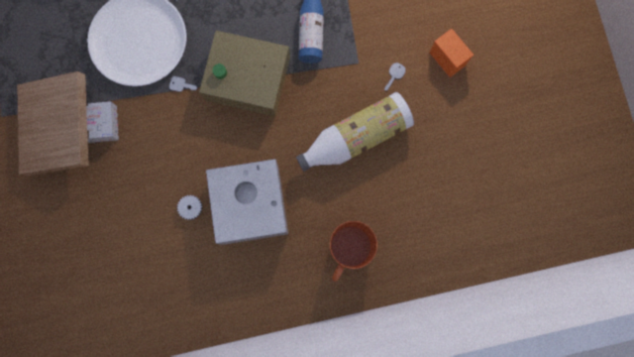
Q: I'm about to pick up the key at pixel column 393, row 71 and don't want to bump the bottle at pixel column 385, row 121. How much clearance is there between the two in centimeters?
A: Approximately 3 cm
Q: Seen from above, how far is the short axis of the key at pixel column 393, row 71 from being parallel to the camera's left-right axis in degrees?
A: Approximately 34°
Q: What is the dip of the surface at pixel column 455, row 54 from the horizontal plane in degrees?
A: Approximately 1°
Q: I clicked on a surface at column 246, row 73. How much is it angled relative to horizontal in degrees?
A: Approximately 0°
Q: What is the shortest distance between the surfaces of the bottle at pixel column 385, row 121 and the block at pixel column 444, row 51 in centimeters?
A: Approximately 11 cm
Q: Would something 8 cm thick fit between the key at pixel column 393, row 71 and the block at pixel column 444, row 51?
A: No
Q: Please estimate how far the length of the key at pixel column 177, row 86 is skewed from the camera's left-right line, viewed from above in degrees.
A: Approximately 14°
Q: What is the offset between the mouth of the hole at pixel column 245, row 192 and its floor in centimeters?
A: Approximately 3 cm
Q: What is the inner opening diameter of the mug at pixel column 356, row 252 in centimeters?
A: Approximately 8 cm
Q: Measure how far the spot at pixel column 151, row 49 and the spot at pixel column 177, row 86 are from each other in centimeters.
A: Approximately 9 cm
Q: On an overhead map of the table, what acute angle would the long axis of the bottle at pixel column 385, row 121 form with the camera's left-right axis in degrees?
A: Approximately 28°
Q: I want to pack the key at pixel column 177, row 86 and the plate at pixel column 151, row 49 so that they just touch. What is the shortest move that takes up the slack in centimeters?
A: Approximately 1 cm
